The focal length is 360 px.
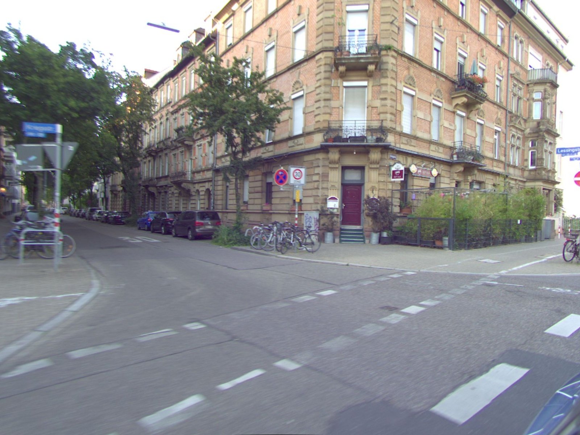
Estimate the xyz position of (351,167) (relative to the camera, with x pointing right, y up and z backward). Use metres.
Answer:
(3.02, 2.38, -17.77)

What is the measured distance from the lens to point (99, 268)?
934 cm

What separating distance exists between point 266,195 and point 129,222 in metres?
17.9

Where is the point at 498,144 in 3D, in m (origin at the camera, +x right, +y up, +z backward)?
(14.64, 4.93, -25.76)

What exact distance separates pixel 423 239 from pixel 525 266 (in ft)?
16.6

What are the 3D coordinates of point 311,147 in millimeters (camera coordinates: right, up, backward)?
(1022, 3271, -17457)

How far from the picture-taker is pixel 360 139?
16391 millimetres

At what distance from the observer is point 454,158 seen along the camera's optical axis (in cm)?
2043

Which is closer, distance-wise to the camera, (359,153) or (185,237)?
(359,153)

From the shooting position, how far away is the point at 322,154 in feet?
56.9

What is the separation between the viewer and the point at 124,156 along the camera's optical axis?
35734 mm

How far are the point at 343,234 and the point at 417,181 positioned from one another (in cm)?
498

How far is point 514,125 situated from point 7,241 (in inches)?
1203

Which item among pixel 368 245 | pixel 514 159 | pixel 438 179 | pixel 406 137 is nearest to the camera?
pixel 368 245

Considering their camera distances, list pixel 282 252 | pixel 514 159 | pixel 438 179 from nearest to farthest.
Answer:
pixel 282 252 < pixel 438 179 < pixel 514 159

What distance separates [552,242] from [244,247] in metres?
16.7

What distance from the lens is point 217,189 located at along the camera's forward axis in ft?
87.9

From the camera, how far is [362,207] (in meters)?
17.8

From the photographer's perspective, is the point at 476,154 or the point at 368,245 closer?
the point at 368,245

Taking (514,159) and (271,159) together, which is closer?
(271,159)

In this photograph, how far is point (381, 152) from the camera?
1693cm

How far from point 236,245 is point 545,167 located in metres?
25.5

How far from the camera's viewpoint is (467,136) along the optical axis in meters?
22.1
